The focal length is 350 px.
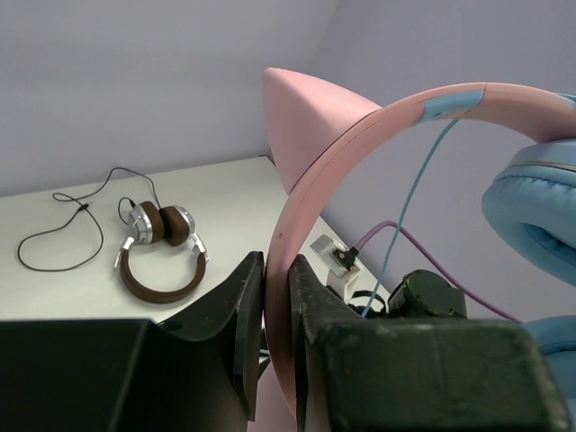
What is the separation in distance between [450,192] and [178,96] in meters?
0.594

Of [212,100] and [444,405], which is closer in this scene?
[444,405]

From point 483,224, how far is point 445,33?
37.9 cm

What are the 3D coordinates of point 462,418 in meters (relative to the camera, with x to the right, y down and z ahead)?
(0.014, 0.016, 0.029)

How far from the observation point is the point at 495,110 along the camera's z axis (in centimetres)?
13.3

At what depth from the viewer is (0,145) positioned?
0.557 meters

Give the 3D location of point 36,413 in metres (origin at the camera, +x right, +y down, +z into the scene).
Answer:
(-0.021, 0.016, 0.029)

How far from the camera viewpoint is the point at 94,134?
650mm

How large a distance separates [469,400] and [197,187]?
33.58 inches

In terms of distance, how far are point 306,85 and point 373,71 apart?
2.384 ft

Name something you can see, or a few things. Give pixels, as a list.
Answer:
- black cable (66, 227)

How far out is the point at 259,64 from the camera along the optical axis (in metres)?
0.787

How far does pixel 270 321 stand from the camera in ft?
0.398

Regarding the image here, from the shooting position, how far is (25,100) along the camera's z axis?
53.4cm

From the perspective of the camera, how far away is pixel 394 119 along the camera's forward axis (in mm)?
122

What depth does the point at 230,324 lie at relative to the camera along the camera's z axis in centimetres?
7.6

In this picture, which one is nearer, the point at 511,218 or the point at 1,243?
the point at 511,218

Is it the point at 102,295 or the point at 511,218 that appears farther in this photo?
the point at 102,295
